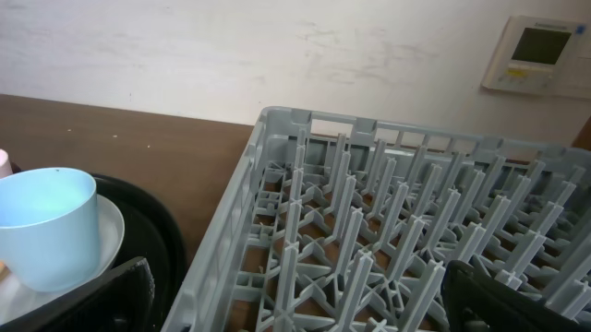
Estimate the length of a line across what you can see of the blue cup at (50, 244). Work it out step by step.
Physical span ≈ 10.0 cm
Edges: (50, 168), (50, 290)
Apparent span = 290 − 168 = 122 px
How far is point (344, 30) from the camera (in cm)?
53.0
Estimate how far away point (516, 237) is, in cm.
36.7
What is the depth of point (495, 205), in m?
0.308
